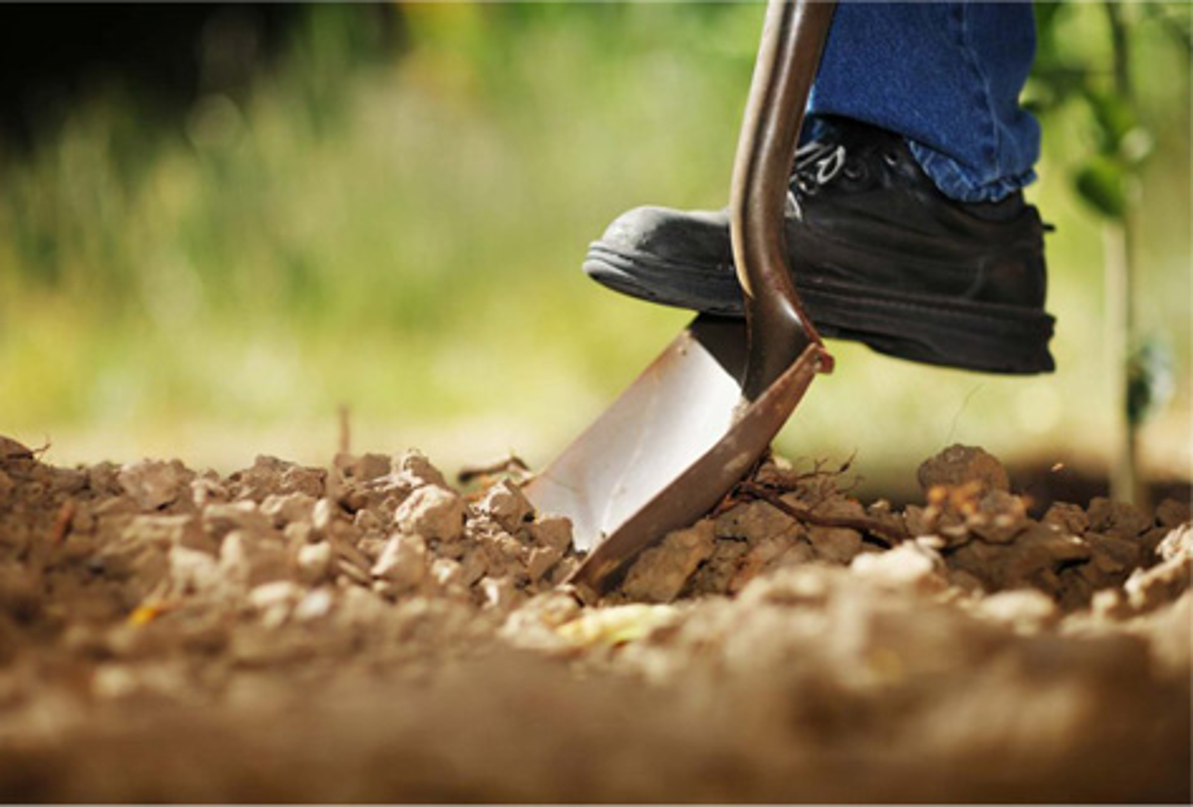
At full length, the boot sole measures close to 31 centimeters.
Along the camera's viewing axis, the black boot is 125 centimeters out.
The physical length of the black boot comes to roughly 29 centimeters.
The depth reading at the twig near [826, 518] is 115 centimeters.
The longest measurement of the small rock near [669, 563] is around 7 centimeters.
